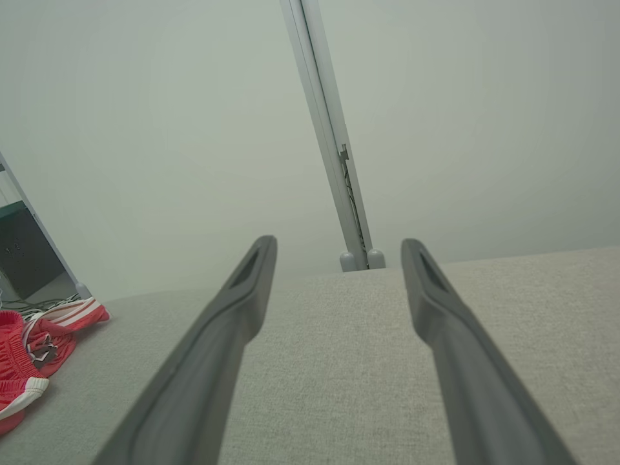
In terms of distance to the camera, which is greater: the spot at pixel (48,134) or the spot at pixel (139,69)?
spot at pixel (48,134)
Given 36 cm, is the spot at pixel (143,42) nearer the camera than that?
nope
Next, the distance between the spot at pixel (139,69) and the spot at pixel (103,88). (Unit: cm) No need to be exact. Digits only.
12
I need the actual distance from the spot at pixel (143,42) to the spot at pixel (48,134), not the on-screen one. (Unit: cm) No need to be exact. Digits only.
42
How far apart, point to point, are the spot at pixel (592,275) and the spot at pixel (452,59) in cm? No need to be exact. Digits only.
42
Which is the more faraway one, the spot at pixel (103,88) or the spot at pixel (452,59)?
spot at pixel (103,88)
Say which is nearer to the lens: the spot at pixel (592,275) or the spot at pixel (90,28).
spot at pixel (592,275)
